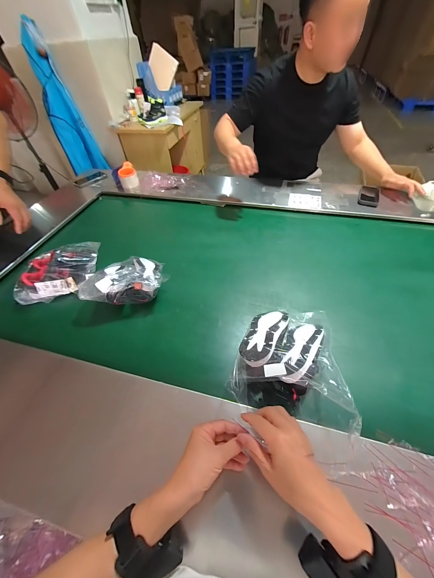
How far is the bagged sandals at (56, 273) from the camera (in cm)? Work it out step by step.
Edge pixels: (13, 289), (96, 260)
Real size ≈ 29.1 cm
Apparent size = √((96 − 13)² + (289 − 260)²) = 88 px
Focal length ≈ 220 px
Depth = focal length × real size / apparent size = 220 × 29.1 / 88 = 72.8 cm
